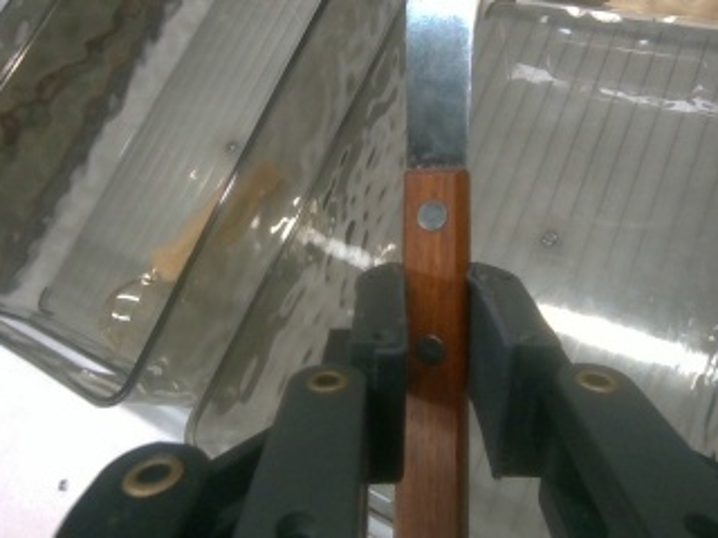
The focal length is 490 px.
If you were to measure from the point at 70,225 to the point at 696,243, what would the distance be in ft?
1.10

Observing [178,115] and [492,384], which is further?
[178,115]

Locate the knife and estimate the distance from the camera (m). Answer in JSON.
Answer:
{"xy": [436, 279], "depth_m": 0.083}

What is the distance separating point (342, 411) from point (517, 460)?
0.096ft

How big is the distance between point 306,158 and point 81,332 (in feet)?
0.54

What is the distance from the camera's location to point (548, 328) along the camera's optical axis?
0.233 feet

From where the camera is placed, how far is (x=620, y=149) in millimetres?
217

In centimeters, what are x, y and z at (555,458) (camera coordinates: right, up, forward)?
(2.7, -2.7, 6.6)

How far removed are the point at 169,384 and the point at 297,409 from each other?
0.14 meters

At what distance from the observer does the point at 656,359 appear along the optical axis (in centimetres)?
18.6

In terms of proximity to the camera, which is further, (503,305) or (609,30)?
(609,30)

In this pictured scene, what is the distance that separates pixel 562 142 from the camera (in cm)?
22.6

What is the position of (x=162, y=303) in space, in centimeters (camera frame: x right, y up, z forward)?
(-10.0, -1.8, 25.7)

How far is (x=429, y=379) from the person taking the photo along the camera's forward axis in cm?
8.3

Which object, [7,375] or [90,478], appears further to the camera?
[7,375]

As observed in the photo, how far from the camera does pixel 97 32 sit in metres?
0.29

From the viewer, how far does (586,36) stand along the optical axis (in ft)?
0.79

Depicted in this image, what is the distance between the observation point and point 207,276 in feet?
0.60
